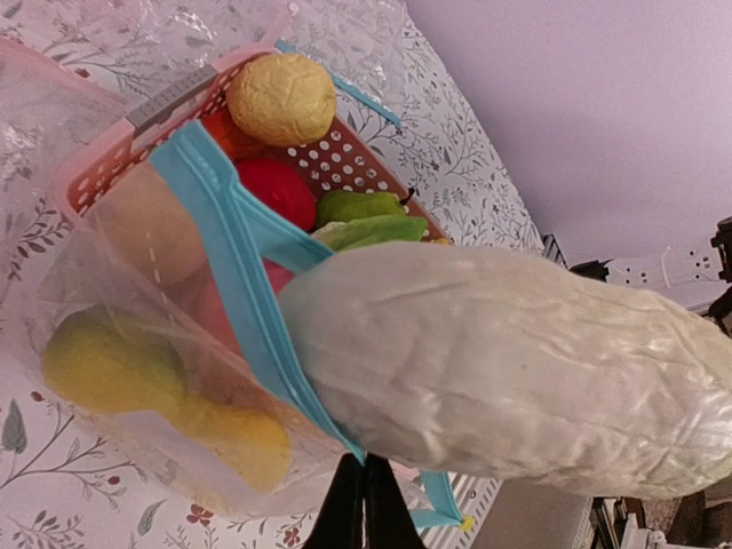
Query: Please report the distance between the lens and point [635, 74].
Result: ~54 cm
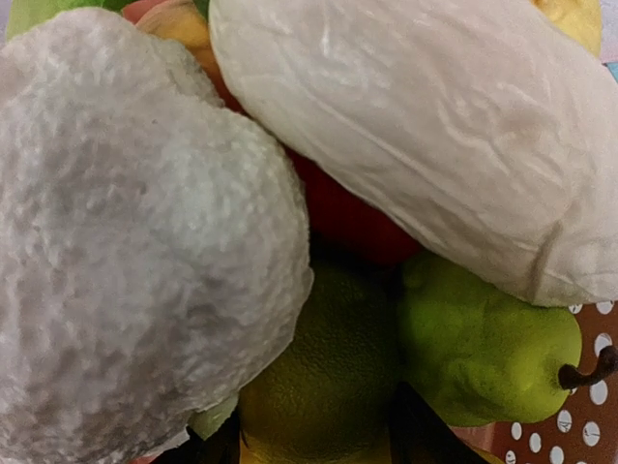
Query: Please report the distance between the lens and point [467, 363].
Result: ~7 cm
